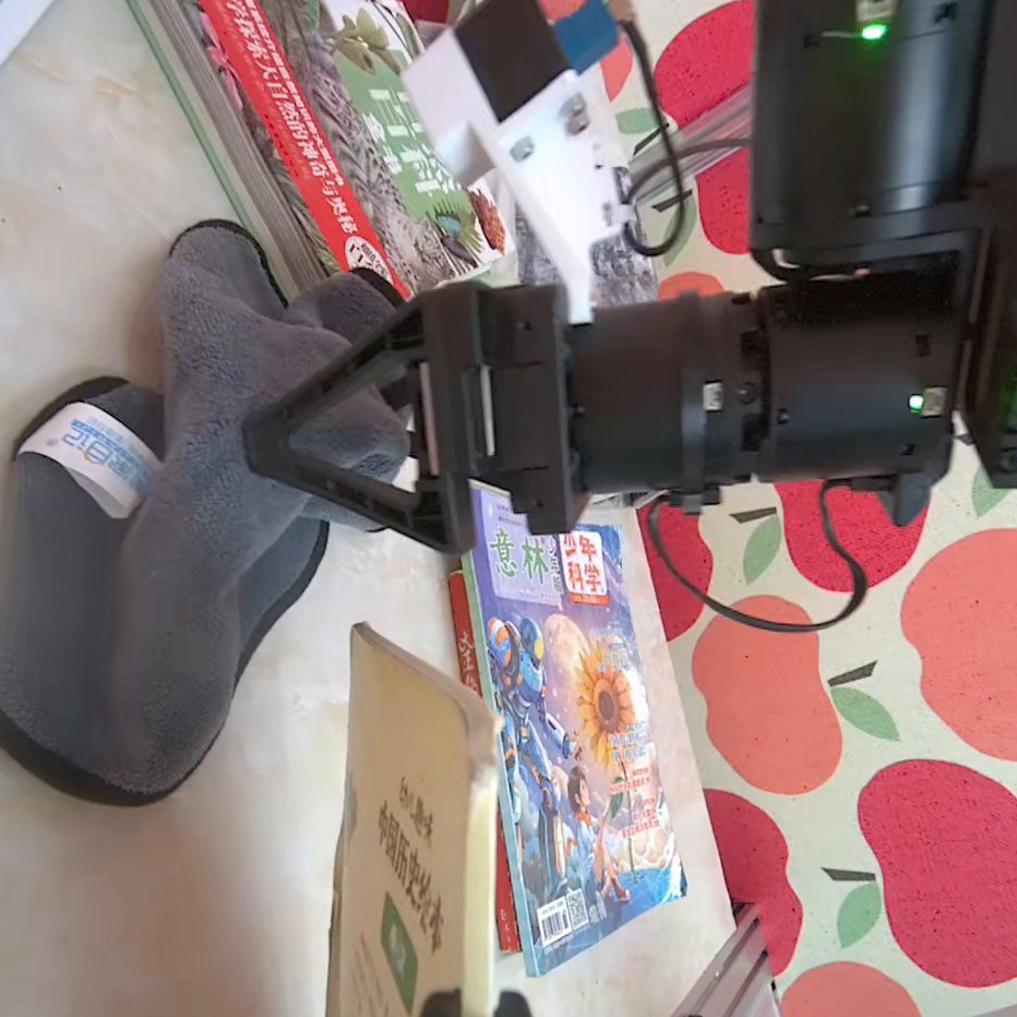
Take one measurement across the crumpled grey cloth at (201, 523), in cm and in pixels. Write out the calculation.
Real size: about 11.8 cm
Edge pixels: (41, 424), (305, 588)
Size in pixels = sqrt((305 - 41)^2 + (588 - 424)^2) = 311 px
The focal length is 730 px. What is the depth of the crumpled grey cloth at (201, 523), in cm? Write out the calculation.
Distance from the camera = focal length * real size / size in pixels = 730 * 11.8 / 311 = 27.7 cm
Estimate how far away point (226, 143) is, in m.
0.364
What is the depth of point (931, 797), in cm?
66.3
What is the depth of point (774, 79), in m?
0.157
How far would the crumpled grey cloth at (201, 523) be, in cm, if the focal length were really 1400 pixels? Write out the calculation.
Distance from the camera = focal length * real size / size in pixels = 1400 * 11.8 / 311 = 53.1 cm
